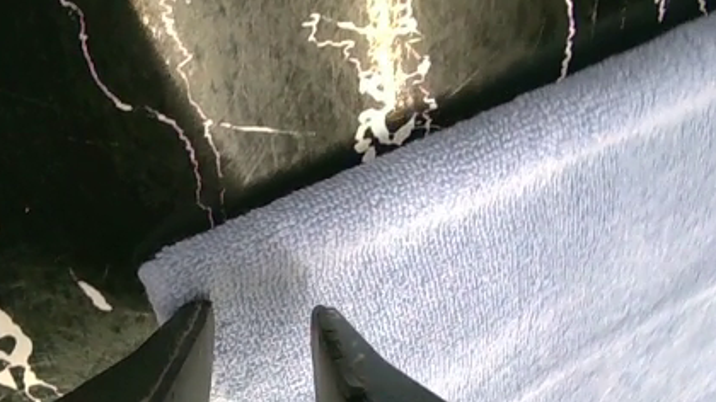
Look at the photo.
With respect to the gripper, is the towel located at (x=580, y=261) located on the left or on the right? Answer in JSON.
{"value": "right"}
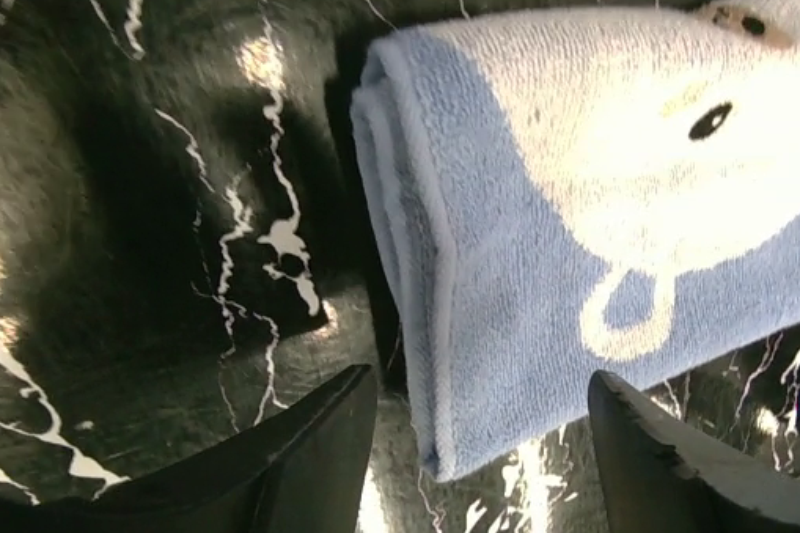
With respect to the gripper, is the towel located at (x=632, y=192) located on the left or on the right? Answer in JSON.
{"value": "right"}
